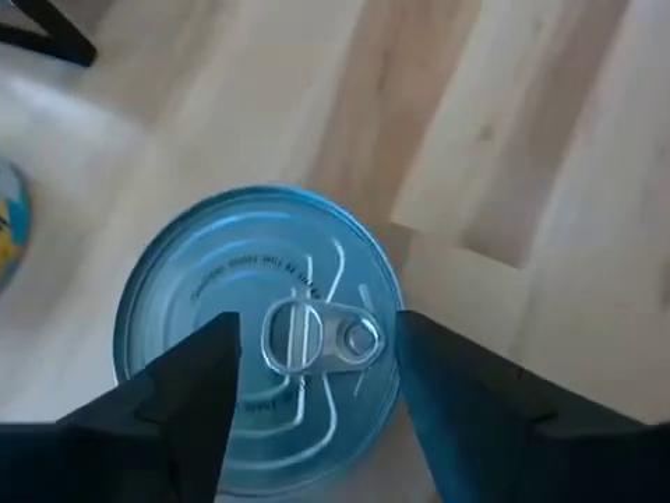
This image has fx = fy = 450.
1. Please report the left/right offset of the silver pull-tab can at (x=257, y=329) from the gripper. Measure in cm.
Left 1.7 cm.
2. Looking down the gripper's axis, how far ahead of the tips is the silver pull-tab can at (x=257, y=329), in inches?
Roughly 0.5 in.
